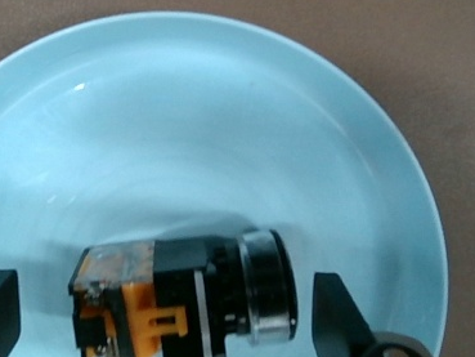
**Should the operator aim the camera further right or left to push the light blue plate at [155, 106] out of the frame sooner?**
Right

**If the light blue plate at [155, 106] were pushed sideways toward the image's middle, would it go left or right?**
Right

